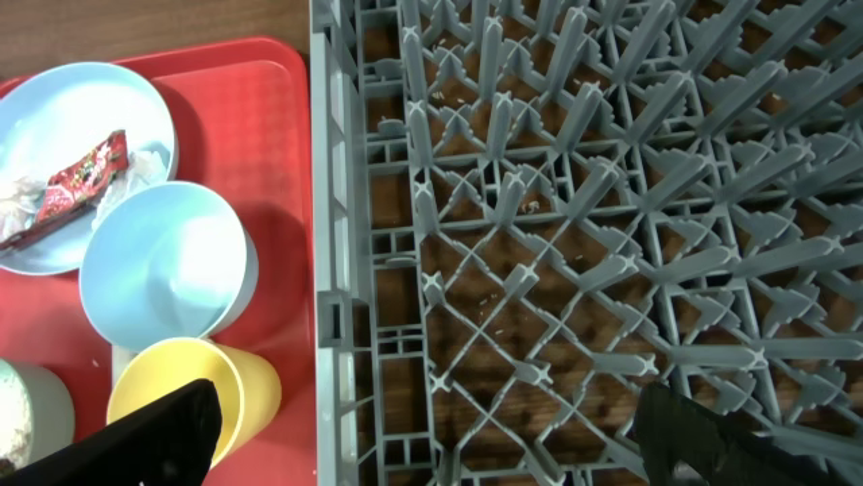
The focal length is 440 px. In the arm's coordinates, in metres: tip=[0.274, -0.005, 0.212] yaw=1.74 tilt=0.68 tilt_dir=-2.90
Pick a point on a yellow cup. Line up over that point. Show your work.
Yellow cup: pixel (181, 359)
Where the gripper would land: (444, 369)
Error right in the picture ≈ -0.162 m
Error up in the picture ≈ 0.004 m
Picture right, in the arm's axes = (cos(yaw), sin(yaw)) = (cos(1.74), sin(1.74)) = (-0.168, 0.986)
Picture up, in the arm's axes = (-sin(yaw), cos(yaw)) = (-0.986, -0.168)
Move = error right · picture right + error up · picture up = -0.162 · (-0.168, 0.986) + 0.004 · (-0.986, -0.168) = (0.023, -0.160) m
Target = tip + move = (0.274, -0.005) + (0.023, -0.160) = (0.297, -0.165) m
Distance to move = √(0.023² + (-0.160)²) = 0.162 m
Lined up to begin with (within 0.02 m)? 0.162 ≥ 0.02, so no
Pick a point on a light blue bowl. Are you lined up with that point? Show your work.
Light blue bowl: pixel (169, 269)
Where the gripper would land: (444, 369)
Error right in the picture ≈ -0.212 m
Error up in the picture ≈ 0.071 m
Picture right, in the arm's axes = (cos(yaw), sin(yaw)) = (cos(1.74), sin(1.74)) = (-0.168, 0.986)
Picture up, in the arm's axes = (-sin(yaw), cos(yaw)) = (-0.986, -0.168)
Move = error right · picture right + error up · picture up = -0.212 · (-0.168, 0.986) + 0.071 · (-0.986, -0.168) = (-0.034, -0.221) m
Target = tip + move = (0.274, -0.005) + (-0.034, -0.221) = (0.240, -0.226) m
Distance to move = √((-0.034)² + (-0.221)²) = 0.224 m
Lined up (within 0.02 m)? 0.224 ≥ 0.02, so no
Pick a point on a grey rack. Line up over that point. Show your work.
Grey rack: pixel (681, 168)
Where the gripper would land: (444, 369)
Error right in the picture ≈ 0.142 m
Error up in the picture ≈ 0.118 m
Picture right, in the arm's axes = (cos(yaw), sin(yaw)) = (cos(1.74), sin(1.74)) = (-0.168, 0.986)
Picture up, in the arm's axes = (-sin(yaw), cos(yaw)) = (-0.986, -0.168)
Move = error right · picture right + error up · picture up = 0.142 · (-0.168, 0.986) + 0.118 · (-0.986, -0.168) = (-0.140, 0.120) m
Target = tip + move = (0.274, -0.005) + (-0.140, 0.120) = (0.134, 0.115) m
Distance to move = √((-0.140)² + 0.120²) = 0.184 m
Lined up to begin with (within 0.02 m)? 0.184 ≥ 0.02, so no
